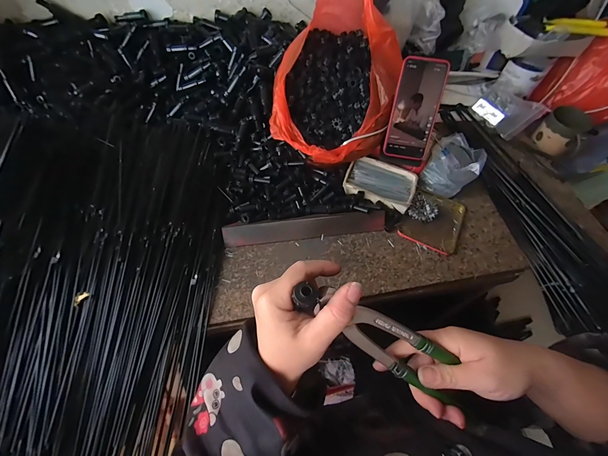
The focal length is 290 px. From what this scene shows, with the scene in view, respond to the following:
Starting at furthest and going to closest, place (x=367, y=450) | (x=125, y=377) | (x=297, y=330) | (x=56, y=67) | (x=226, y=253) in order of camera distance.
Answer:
(x=56, y=67) → (x=226, y=253) → (x=125, y=377) → (x=367, y=450) → (x=297, y=330)

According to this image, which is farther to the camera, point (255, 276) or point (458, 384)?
point (255, 276)

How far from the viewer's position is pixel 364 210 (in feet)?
1.69

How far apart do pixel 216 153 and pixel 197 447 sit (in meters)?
0.45

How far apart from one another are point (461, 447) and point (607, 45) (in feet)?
3.00

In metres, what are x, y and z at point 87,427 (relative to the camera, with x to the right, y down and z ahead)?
(-0.264, 0.243, 0.358)

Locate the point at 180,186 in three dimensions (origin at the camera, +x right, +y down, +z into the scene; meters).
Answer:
(-0.219, -0.074, 0.521)

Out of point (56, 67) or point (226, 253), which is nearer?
point (226, 253)

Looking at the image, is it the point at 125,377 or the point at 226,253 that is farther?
the point at 226,253

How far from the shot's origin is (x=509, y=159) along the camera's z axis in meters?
0.64

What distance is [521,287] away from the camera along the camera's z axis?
115.9 centimetres

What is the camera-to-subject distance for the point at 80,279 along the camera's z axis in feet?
1.40

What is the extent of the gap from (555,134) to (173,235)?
830mm

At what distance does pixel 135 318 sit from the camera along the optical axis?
1.386 feet

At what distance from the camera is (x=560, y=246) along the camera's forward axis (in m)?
0.51

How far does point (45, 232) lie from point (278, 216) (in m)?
0.35

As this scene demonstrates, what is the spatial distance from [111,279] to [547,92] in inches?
41.04

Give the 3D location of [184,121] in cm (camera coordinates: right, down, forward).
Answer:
(-24.3, -21.7, 59.7)

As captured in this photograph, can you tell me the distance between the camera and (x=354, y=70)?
21.56 inches

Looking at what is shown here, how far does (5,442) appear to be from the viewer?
0.33m

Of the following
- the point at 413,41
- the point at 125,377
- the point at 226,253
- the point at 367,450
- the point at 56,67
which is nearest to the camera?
the point at 367,450

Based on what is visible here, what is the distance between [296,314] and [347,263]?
280 mm

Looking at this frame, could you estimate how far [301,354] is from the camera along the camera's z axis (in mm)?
227
